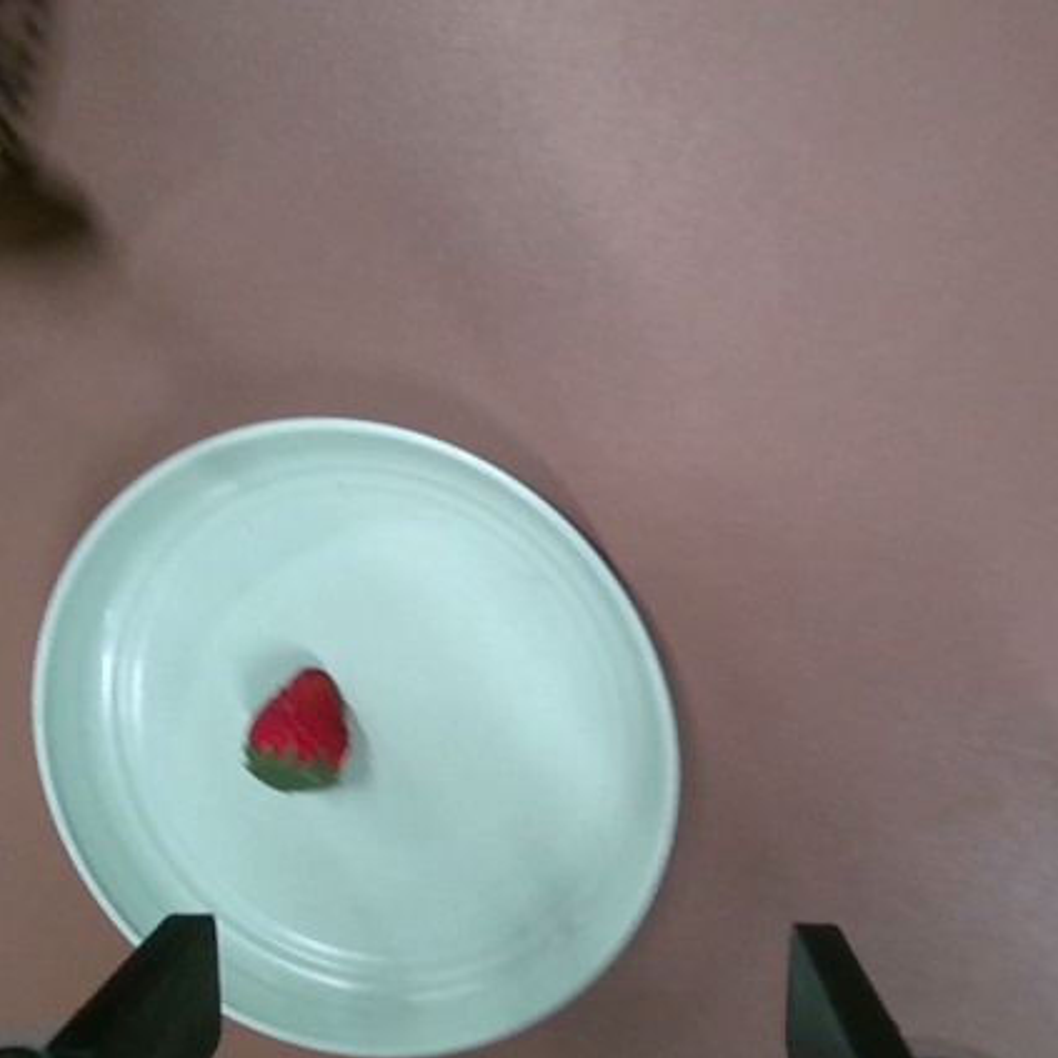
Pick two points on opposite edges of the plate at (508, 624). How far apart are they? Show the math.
True size ≈ 20.1 cm
Edge pixels: (90, 531), (625, 942)
Size in the image = sqrt((625 - 90)^2 + (942 - 531)^2) = 675 px
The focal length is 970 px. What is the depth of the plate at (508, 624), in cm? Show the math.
Distance = focal length * true size / size in the image = 970 * 20.1 / 675 = 28.9 cm
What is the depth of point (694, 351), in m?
0.277
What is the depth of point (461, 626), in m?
0.298
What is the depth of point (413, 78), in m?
0.273
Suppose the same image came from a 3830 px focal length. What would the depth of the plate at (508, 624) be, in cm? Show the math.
Distance = focal length * true size / size in the image = 3830 * 20.1 / 675 = 114.0 cm
